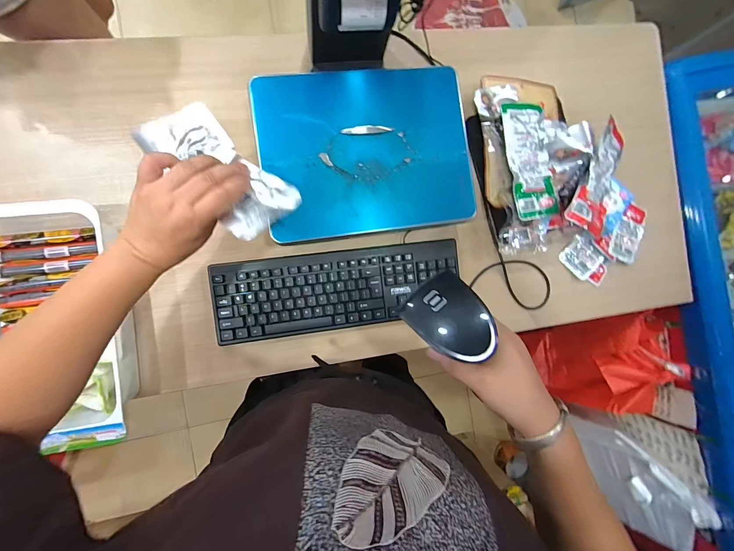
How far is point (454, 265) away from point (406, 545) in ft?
1.52

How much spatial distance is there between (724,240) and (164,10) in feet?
7.54

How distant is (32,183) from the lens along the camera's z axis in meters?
0.54

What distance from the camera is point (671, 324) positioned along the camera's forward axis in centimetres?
80.6

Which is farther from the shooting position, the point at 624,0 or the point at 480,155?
the point at 624,0

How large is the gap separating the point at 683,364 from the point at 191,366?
3.669 ft

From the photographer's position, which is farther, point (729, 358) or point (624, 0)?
point (624, 0)

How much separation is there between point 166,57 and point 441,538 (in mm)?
765

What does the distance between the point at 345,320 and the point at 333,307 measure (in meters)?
0.03

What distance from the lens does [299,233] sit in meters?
0.52

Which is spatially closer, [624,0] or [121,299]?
[121,299]

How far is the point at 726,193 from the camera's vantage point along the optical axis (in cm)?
111.0

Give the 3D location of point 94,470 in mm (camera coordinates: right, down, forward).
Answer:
(-1035, 741, 1256)

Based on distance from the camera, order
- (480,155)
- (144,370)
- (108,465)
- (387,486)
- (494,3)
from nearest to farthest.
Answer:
(387,486) → (144,370) → (480,155) → (108,465) → (494,3)

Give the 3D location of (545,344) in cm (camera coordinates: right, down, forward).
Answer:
(54.1, 21.0, 100.0)

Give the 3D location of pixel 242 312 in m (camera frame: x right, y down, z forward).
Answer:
(-0.209, 0.063, 0.556)

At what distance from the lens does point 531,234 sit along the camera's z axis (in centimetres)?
60.8

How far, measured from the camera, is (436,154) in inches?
21.35

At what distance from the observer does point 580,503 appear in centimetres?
31.0

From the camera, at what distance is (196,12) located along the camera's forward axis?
4.537 ft

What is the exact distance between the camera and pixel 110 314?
321 millimetres

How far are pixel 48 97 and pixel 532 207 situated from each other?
0.83m

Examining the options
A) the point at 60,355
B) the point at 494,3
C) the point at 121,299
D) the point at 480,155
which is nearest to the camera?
the point at 60,355
